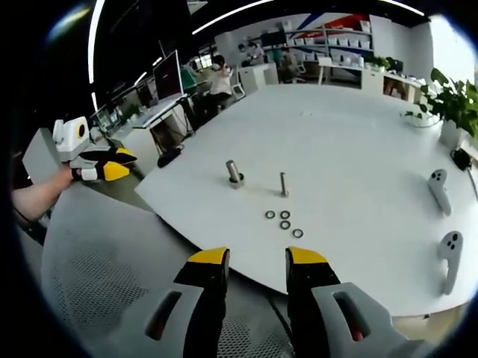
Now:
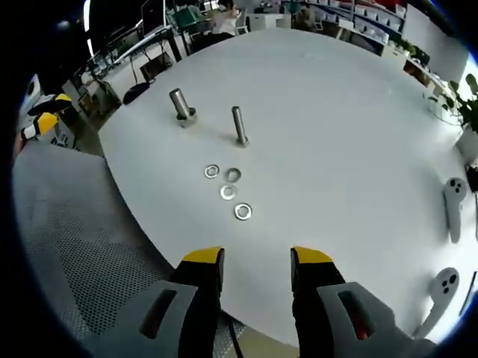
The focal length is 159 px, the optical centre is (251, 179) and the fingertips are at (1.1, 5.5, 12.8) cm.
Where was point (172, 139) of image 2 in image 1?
[228, 198]
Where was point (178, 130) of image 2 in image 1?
[231, 190]
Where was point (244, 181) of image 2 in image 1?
[294, 217]
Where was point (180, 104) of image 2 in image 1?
[234, 172]
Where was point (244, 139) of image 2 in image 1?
[286, 192]
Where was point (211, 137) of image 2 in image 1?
[261, 193]
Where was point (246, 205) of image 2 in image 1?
[298, 230]
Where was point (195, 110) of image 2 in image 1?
[243, 175]
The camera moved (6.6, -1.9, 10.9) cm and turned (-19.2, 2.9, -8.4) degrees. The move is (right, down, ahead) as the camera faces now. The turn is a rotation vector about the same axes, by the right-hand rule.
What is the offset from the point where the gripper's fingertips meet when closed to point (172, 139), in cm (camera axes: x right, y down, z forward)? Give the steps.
Match in image 1: (228, 198)
Lens distortion: too large to triangulate
Depth by eye ≈ 23.1 cm
Right of the camera ≈ -12.8 cm
Down from the camera ≈ -6.5 cm
Offset = (right, down, depth) - fingertips = (-12.8, -6.5, 23.1) - (1.1, 5.5, 12.8) = (-13.9, -12.0, 10.3) cm
Is that point where the fingertips would close? no
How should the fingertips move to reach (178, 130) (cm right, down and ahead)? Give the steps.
Match in image 1: (231, 190)
Lens distortion: too large to triangulate
Depth by eye ≈ 24.1 cm
Right of the camera ≈ -12.3 cm
Down from the camera ≈ -8.4 cm
Offset = (right, down, depth) - fingertips = (-12.3, -8.4, 24.1) - (1.1, 5.5, 12.8) = (-13.4, -13.9, 11.3) cm
Is that point where the fingertips would close? no
